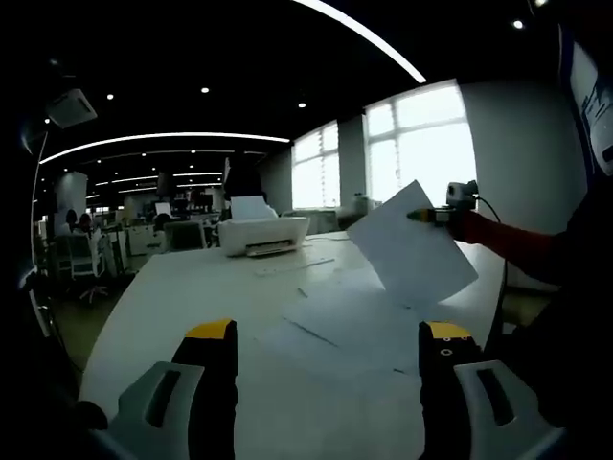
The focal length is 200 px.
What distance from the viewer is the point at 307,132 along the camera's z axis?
399.9cm

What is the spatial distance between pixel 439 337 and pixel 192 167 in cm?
641.7

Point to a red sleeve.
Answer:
(507, 240)

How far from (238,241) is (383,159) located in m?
2.586

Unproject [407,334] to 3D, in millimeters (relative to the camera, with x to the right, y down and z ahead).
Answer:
(128, 158, 263)

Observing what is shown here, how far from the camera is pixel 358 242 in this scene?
17.40 inches

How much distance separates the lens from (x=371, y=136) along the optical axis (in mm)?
2900

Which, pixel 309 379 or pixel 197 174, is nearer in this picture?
pixel 309 379

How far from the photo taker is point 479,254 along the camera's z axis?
647 millimetres

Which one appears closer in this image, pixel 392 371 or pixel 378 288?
pixel 392 371

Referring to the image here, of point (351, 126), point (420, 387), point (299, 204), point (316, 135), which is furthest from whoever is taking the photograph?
point (299, 204)

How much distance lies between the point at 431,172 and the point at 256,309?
256.3 cm

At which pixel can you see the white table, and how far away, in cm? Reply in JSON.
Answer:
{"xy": [192, 278], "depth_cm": 51.4}

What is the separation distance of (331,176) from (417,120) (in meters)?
1.849

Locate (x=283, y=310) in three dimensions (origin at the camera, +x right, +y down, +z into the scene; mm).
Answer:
(-78, 152, 363)

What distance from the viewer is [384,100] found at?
255.9 cm

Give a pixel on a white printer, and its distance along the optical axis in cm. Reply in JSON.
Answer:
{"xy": [261, 233], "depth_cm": 87.0}

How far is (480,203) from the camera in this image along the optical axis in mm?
1754

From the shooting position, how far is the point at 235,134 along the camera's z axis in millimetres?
3435

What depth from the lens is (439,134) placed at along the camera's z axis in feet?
6.777
